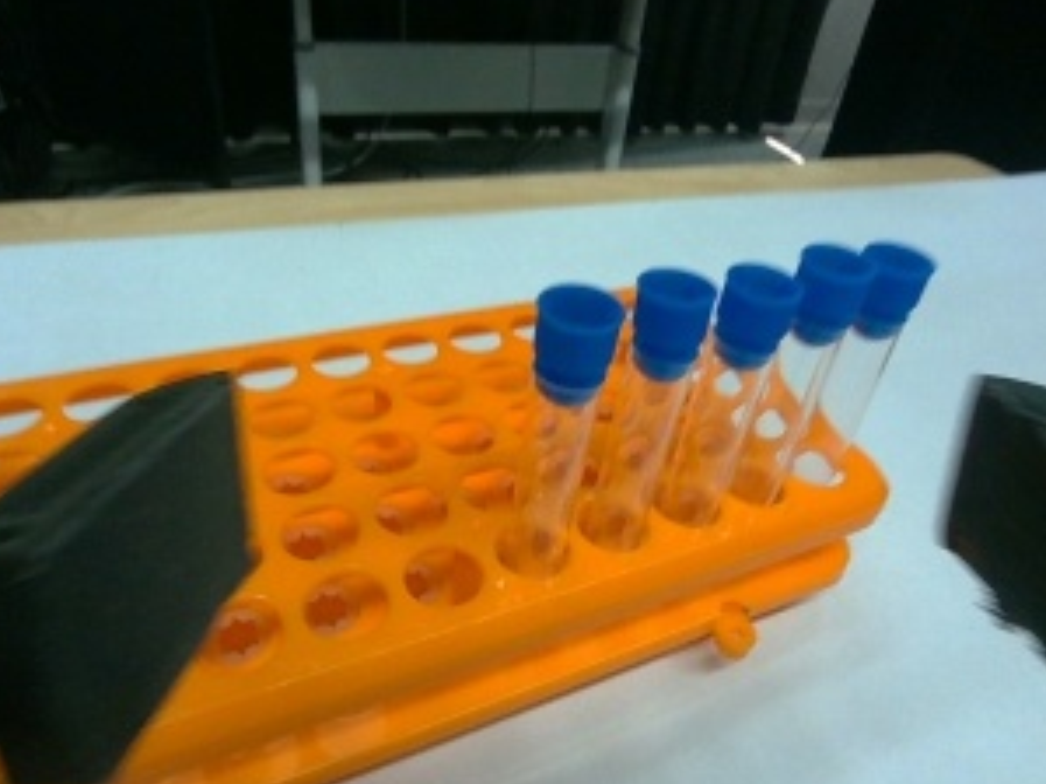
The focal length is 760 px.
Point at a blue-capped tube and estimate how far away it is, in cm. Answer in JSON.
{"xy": [676, 295], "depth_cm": 15.5}
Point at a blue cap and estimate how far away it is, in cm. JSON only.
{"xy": [578, 323], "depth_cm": 15.2}
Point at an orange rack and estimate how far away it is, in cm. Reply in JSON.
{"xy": [386, 642], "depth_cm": 15.8}
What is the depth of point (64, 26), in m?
1.612
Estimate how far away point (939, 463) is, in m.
0.304
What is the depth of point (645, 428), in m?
0.169
